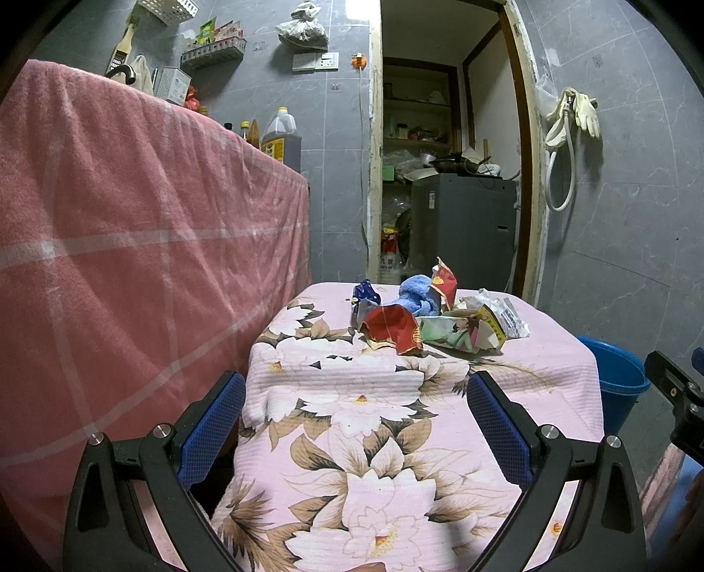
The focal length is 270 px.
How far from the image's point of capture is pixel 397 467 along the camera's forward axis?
154 mm

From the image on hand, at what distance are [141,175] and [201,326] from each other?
0.145 m

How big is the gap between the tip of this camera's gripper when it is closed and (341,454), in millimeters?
83

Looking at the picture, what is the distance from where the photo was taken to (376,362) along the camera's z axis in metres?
0.259

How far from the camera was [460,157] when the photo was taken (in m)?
1.287

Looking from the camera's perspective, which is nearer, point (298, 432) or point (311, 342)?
point (298, 432)

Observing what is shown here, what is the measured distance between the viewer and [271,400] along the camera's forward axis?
224mm

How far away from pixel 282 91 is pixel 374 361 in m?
0.990

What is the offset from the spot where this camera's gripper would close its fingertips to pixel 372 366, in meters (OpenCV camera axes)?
(0.018, 0.032, 0.123)

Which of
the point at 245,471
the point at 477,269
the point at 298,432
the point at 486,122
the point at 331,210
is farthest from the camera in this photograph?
the point at 486,122

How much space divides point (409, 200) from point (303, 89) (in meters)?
1.397

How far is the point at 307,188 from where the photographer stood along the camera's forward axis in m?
0.845

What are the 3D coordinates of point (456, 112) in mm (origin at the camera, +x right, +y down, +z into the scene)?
(872, -1556, 1772)

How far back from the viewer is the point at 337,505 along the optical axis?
0.410 feet

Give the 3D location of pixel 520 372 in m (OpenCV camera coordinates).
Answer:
(0.175, 0.079, 0.236)

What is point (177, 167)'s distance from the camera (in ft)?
0.552

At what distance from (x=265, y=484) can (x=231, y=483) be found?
0.93 inches

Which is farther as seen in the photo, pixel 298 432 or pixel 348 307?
pixel 348 307

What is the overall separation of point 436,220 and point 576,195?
72.0 centimetres

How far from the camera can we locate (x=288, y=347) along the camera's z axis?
28.4 cm

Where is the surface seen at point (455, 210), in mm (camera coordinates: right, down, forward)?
(513, -439, 1251)

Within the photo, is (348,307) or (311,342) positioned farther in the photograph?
(348,307)

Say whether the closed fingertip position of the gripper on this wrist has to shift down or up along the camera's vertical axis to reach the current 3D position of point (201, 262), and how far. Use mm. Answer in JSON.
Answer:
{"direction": "up", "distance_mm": 66}

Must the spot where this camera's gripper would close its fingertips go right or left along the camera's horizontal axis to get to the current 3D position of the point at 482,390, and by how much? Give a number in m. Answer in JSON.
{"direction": "right", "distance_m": 0.050}

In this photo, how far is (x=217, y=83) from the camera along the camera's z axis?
0.718 metres

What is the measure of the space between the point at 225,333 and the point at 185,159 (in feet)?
0.595

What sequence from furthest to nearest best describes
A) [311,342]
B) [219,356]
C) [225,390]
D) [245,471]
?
[311,342] > [219,356] > [245,471] > [225,390]
